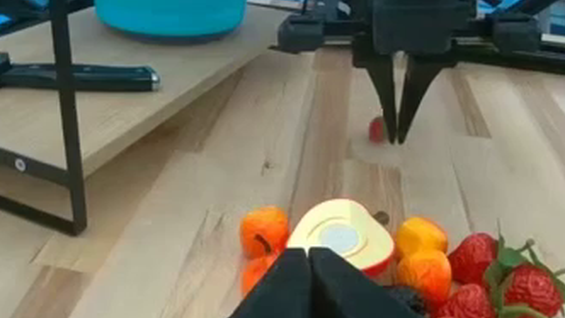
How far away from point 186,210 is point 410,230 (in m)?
0.147

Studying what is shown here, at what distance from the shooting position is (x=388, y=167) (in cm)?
44.8

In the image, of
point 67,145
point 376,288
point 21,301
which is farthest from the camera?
point 67,145

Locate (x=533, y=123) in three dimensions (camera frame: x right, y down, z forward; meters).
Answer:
(0.247, -0.035, 0.552)

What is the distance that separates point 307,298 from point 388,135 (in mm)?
383

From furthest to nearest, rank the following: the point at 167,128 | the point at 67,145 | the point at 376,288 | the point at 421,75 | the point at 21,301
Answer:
the point at 167,128, the point at 421,75, the point at 67,145, the point at 21,301, the point at 376,288

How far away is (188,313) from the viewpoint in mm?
289

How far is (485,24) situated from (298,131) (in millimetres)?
174

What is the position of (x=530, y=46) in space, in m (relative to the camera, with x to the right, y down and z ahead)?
(0.172, -0.078, 0.391)

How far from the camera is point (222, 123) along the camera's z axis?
485 millimetres

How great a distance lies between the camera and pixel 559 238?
0.385 metres

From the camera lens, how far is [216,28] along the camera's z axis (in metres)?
0.513

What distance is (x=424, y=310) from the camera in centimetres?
28.9

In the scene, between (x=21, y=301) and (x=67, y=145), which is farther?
(x=67, y=145)

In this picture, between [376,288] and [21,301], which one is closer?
[376,288]

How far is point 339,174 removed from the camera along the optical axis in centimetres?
43.2

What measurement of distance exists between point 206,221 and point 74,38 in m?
0.245

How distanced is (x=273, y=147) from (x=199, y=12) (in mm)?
139

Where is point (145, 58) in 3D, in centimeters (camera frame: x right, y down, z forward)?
(-11.7, -8.5, 47.0)

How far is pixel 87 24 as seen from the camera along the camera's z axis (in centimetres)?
53.2

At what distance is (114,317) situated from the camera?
0.281 metres

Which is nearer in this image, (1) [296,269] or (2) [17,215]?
(1) [296,269]

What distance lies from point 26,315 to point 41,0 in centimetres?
46.8
